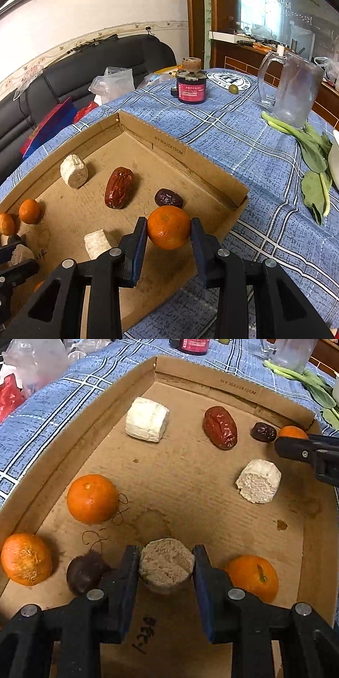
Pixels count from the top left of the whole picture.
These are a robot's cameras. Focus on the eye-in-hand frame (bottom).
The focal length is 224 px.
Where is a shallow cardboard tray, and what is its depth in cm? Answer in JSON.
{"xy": [317, 539], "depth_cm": 14.3}
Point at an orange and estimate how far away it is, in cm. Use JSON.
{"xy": [254, 577], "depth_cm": 10.7}
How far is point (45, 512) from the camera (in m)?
0.141
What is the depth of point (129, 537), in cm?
14.2
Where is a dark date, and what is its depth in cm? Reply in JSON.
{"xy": [263, 431], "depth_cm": 20.4}
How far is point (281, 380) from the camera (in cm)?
32.9
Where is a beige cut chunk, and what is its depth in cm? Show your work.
Location: (165, 564)
Edge pixels: (145, 583), (185, 546)
Apparent size = sqrt((185 - 145)^2 + (583 - 546)^2) = 54 px
Real size ≈ 2.7 cm
Depth = focal length * real size / apparent size = 224 * 2.7 / 54 = 11.2 cm
